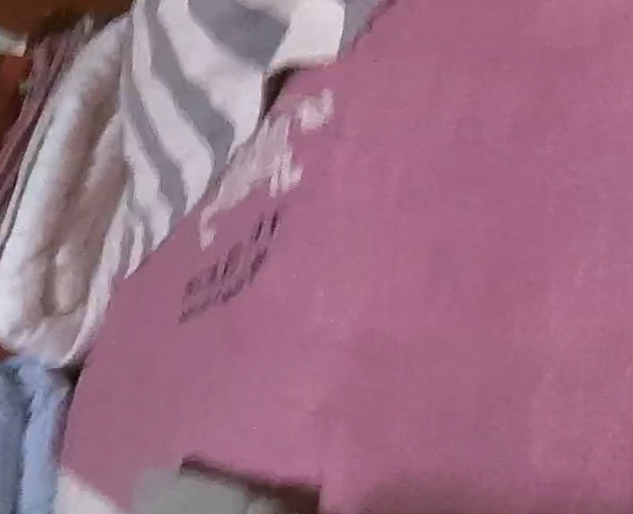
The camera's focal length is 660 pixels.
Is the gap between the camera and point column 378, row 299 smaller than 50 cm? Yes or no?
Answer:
Yes
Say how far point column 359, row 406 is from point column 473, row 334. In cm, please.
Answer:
5.2 cm
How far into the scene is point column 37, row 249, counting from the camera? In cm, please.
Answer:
85.7 cm
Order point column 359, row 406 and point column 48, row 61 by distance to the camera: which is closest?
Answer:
Point column 359, row 406
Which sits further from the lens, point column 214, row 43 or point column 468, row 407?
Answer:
Point column 214, row 43
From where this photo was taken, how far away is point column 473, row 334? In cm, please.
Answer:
16.0 cm
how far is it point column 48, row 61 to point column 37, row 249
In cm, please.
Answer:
33.4 cm
